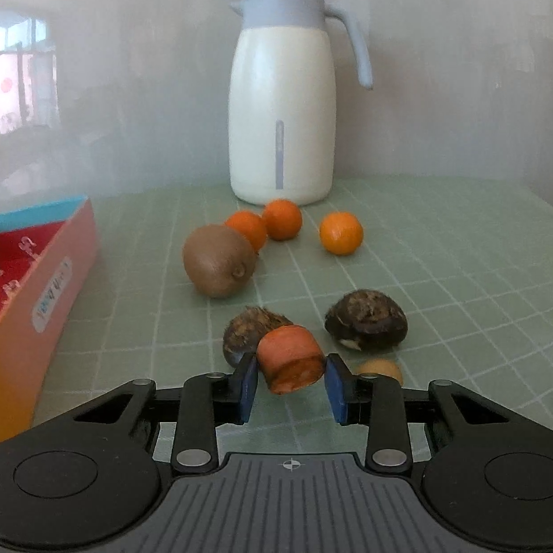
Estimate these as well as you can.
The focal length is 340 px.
To slide the dark fruit @ (365, 320) to the horizontal centre of the photo, which way should it move, left or right? -> left
From the camera's view, the space between the kiwi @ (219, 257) and the dark fruit @ (365, 320) lies on which side of the dark fruit @ (365, 320), right or left? -> left
Say someone nudges the box @ (10, 277) straight toward the middle of the picture. Would it slide right or left? -> right
